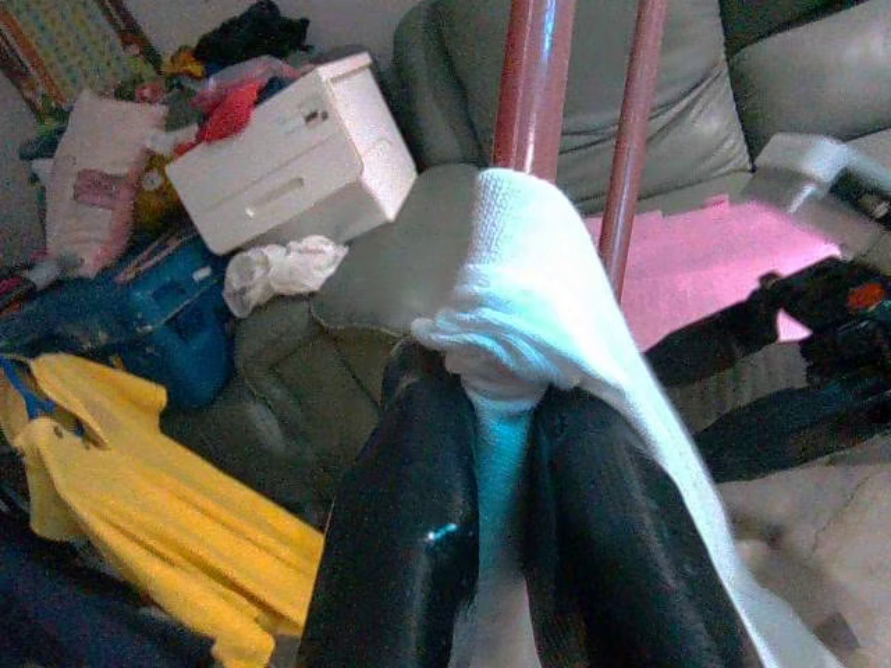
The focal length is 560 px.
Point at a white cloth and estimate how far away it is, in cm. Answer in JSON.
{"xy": [265, 272], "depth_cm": 101.9}
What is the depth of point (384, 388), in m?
0.082
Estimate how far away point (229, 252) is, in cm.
109.0
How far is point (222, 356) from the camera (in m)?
1.097
